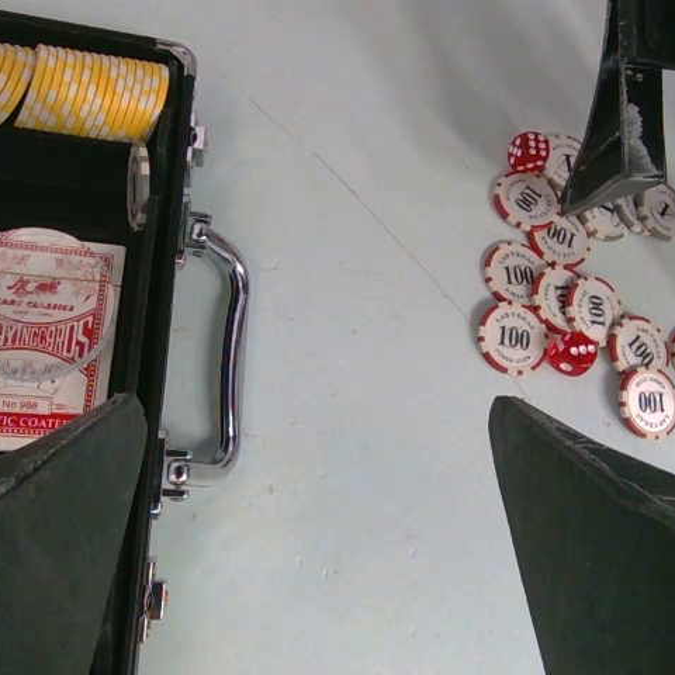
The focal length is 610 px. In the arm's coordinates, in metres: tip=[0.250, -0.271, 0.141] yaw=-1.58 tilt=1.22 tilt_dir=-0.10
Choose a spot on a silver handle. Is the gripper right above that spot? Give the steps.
Silver handle: at (190, 471)
Where the gripper would land: (248, 470)
Gap right in the image ≈ -0.026 m
Gap up in the image ≈ -0.002 m
Image right, in the arm's axes = (cos(yaw), sin(yaw)) = (cos(-1.58), sin(-1.58)) = (-0.009, -1.000)
Image up, in the arm's axes = (-sin(yaw), cos(yaw)) = (1.000, -0.009)
Move = gap right × image right + gap up × image up = -0.026 × (-0.009, -1.000) + (-0.002) × (1.000, -0.009) = (-0.002, 0.026) m
New position = tip + move = (0.250, -0.271) + (-0.002, 0.026) = (0.248, -0.245) m
Distance to move = √((-0.002)² + 0.026²) = 0.026 m
Lined up (within 0.02 m)? 0.026 ≥ 0.02, so no
